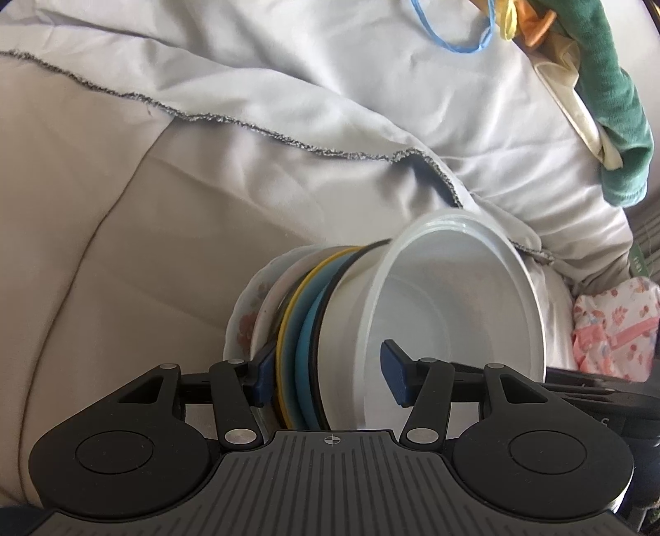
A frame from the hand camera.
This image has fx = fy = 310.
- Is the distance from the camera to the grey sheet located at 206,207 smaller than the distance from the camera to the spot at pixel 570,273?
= Yes
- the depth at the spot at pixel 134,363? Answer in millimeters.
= 170
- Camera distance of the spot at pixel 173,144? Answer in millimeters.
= 269
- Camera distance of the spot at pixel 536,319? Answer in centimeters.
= 15.1
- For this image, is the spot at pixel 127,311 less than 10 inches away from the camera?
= Yes
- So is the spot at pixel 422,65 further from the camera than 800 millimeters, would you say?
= No
